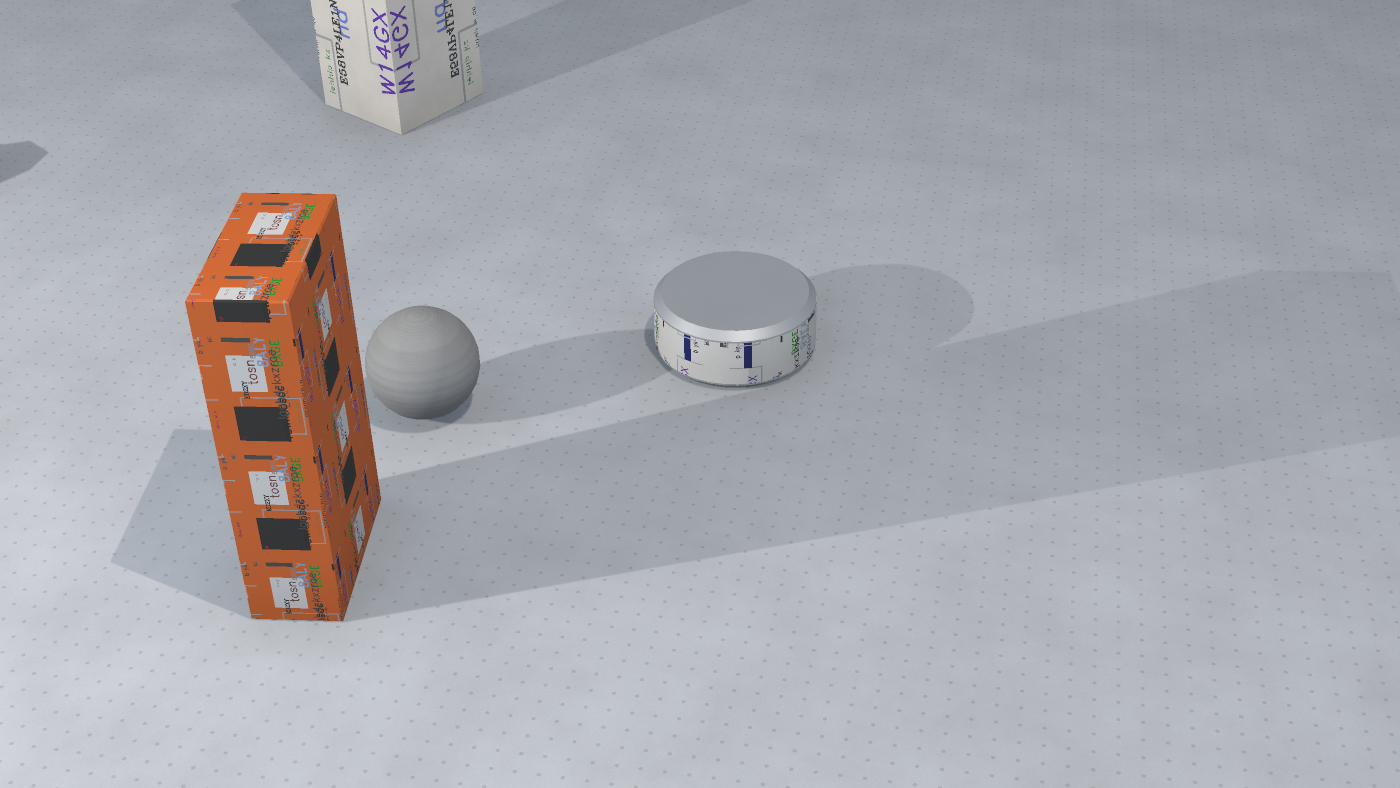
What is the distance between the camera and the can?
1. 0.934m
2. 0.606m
1
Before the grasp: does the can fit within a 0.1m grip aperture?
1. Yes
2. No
1
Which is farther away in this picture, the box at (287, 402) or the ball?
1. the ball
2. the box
1
